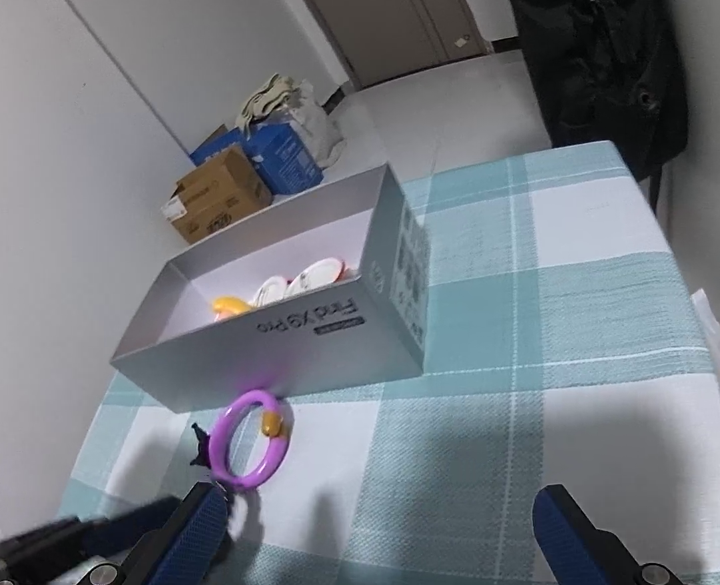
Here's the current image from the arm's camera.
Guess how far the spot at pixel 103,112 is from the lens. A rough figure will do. 1.01 metres.
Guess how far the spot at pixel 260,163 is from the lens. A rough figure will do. 1.27 metres.
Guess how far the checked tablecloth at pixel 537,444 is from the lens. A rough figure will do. 0.13 metres.
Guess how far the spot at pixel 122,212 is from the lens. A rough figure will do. 1.07 metres.
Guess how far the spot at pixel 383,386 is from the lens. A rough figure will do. 0.19 metres.
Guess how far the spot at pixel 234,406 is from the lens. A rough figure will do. 0.21 metres.
